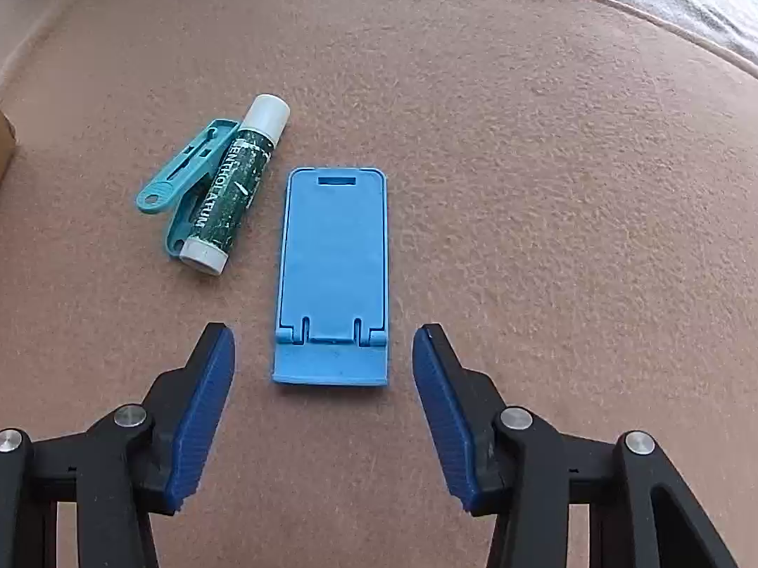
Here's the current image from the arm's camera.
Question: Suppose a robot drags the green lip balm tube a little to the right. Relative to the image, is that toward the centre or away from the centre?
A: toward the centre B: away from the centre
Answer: A

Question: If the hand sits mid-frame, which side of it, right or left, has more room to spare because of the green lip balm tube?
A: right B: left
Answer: A

